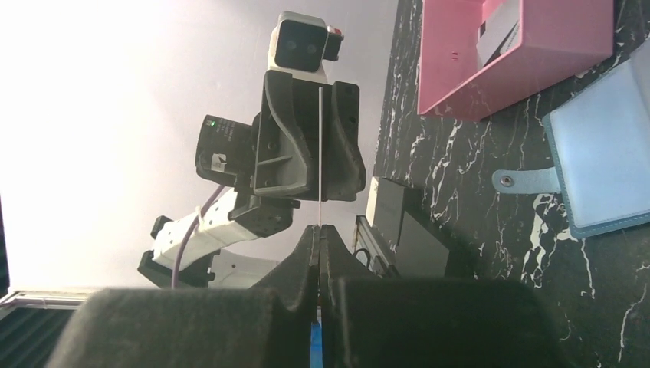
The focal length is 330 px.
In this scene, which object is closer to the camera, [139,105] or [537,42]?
[537,42]

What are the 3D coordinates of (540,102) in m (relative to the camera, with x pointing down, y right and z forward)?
(-0.076, 0.192, 0.294)

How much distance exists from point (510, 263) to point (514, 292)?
0.33 m

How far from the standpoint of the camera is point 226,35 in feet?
2.60

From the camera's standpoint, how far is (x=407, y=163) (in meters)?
0.61

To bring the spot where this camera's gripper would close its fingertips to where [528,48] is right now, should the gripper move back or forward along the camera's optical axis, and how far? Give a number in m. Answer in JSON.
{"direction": "forward", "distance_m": 0.074}

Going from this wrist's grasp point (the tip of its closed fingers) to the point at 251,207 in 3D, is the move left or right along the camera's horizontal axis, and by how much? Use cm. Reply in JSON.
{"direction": "left", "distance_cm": 8.6}

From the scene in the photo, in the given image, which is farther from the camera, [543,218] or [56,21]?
[56,21]

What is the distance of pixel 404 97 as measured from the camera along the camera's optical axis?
0.66m

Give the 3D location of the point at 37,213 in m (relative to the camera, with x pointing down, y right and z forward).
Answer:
(0.068, -0.751, 0.858)

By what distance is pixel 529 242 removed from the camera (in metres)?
0.29

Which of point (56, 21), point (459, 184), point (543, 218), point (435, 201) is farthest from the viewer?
point (56, 21)

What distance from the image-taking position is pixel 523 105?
1.037 feet

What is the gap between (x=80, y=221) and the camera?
34.28 inches

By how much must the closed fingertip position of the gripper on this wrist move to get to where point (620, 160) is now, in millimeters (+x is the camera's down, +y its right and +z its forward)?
(-36, 187, 57)

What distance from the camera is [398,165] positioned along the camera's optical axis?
65.9 cm

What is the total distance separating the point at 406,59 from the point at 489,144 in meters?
0.36

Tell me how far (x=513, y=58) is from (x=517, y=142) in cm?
10.9

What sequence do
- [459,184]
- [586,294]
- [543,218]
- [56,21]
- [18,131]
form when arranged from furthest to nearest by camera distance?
[18,131] → [56,21] → [459,184] → [543,218] → [586,294]

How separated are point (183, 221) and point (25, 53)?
674 mm

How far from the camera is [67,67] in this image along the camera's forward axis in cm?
78.1

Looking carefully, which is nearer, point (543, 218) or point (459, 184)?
point (543, 218)

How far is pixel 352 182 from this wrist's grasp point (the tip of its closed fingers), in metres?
0.07

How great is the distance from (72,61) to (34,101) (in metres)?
0.14

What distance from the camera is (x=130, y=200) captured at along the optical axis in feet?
2.85

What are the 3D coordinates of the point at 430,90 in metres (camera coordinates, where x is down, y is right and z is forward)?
(-0.111, 0.121, 0.382)

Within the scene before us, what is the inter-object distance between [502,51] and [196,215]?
421mm
